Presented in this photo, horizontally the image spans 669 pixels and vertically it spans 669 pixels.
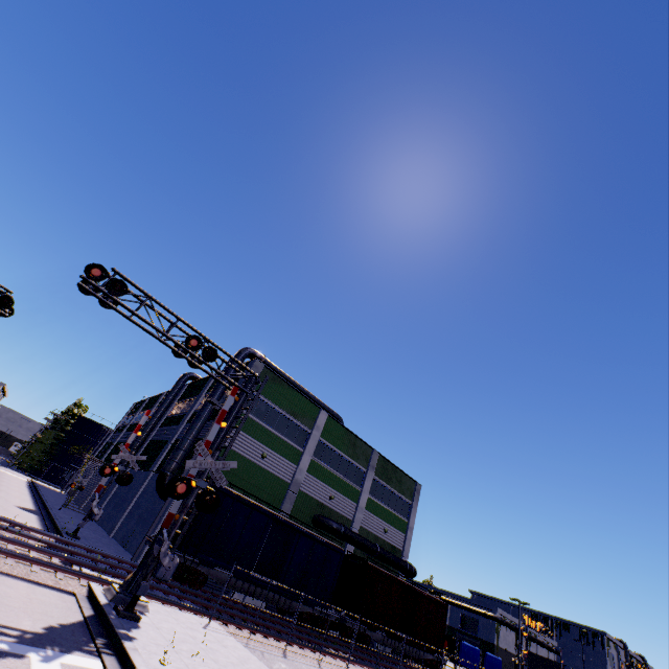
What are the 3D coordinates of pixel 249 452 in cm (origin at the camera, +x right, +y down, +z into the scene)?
(-657, 907, 2580)

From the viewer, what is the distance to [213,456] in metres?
12.6

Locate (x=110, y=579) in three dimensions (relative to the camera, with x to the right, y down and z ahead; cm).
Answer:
(-809, 884, 1206)

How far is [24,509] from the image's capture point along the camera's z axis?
22422 mm

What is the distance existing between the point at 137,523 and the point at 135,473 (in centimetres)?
930

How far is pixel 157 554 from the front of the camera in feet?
35.2

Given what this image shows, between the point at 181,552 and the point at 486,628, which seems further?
the point at 486,628

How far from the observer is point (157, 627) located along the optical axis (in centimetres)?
1005

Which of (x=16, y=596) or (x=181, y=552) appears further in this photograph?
(x=181, y=552)

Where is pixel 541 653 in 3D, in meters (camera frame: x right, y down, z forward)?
(46.17, 71.06, 74.44)

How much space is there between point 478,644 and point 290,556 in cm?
7171

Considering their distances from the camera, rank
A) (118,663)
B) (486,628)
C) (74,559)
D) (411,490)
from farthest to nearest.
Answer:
1. (486,628)
2. (411,490)
3. (74,559)
4. (118,663)

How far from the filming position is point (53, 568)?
36.6 feet

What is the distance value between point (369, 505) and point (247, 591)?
1658 centimetres

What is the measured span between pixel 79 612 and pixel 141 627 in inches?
72.3

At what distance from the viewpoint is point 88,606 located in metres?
9.97

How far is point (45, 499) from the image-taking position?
101 ft

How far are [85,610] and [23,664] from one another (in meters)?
4.22

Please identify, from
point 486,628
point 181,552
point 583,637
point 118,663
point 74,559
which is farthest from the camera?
point 583,637

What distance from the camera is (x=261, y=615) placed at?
19.0 m

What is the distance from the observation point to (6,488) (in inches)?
1140

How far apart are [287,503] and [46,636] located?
20649mm

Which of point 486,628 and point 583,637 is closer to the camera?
point 486,628
